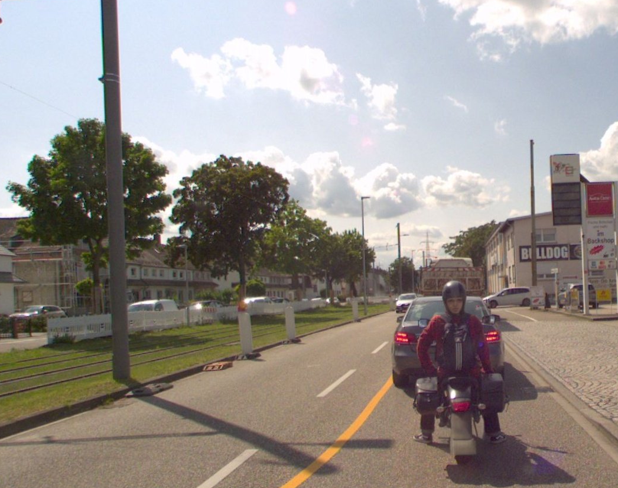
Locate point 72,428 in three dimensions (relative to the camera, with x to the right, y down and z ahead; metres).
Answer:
(-2.91, 2.37, 8.19)

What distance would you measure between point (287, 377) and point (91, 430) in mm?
4174

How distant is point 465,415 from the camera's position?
470cm

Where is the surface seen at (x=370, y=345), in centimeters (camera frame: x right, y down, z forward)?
(188, 292, 1665)

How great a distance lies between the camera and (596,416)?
5869mm

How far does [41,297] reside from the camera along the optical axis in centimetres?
5551

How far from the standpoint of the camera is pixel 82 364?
1714 cm

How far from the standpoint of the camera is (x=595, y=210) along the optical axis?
23910 millimetres

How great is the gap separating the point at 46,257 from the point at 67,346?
34.3m

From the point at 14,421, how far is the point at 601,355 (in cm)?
1014

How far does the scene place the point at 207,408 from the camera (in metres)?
8.66

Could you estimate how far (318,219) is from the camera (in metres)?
65.3

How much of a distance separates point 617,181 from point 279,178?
27.5 meters

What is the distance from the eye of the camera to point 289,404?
8.16 m

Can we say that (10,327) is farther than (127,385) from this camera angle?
Yes

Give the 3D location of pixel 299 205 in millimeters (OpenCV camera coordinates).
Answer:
(-443, -3963, 64181)

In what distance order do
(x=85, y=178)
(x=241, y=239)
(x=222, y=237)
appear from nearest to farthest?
(x=85, y=178) → (x=222, y=237) → (x=241, y=239)

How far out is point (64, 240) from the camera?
2709 cm

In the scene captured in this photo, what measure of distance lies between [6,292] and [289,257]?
21.8 meters

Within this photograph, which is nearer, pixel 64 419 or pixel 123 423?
pixel 123 423

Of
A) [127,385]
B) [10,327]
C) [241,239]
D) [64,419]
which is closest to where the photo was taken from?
[64,419]

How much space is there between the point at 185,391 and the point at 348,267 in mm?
66032
